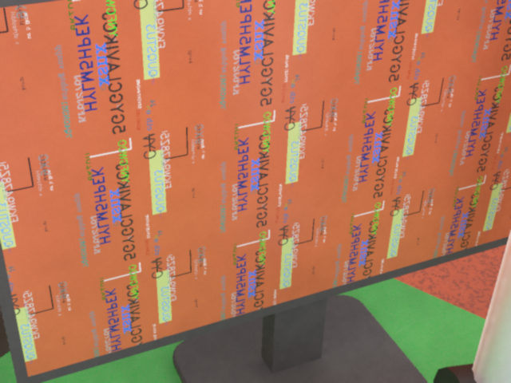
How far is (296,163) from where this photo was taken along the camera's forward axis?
0.612m

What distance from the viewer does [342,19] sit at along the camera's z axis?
21.97 inches

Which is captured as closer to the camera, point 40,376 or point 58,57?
point 58,57

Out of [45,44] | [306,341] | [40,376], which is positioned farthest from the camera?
[306,341]

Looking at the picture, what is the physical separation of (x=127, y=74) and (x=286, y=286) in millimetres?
262

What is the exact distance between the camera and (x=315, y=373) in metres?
0.756

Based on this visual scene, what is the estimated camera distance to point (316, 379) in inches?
29.52

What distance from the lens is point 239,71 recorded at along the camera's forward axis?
54.4cm

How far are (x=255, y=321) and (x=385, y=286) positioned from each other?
0.167 meters

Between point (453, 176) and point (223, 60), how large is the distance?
271mm

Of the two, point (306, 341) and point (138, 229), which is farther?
point (306, 341)

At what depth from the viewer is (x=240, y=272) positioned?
64.9 cm

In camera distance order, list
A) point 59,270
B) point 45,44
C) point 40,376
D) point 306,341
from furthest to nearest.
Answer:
point 306,341 → point 40,376 → point 59,270 → point 45,44

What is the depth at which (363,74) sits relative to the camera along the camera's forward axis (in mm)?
593

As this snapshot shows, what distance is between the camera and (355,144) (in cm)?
62.7

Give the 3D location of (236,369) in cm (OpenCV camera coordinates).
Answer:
(-1.9, 17.5, 75.8)

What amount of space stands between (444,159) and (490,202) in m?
0.092

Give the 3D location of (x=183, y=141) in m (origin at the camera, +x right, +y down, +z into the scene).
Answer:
(-0.052, -0.036, 0.555)

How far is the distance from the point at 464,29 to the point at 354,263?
228 millimetres

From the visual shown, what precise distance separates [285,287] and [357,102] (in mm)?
182

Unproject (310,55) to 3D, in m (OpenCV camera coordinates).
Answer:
(0.040, -0.100, 0.562)

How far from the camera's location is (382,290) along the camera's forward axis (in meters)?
0.877
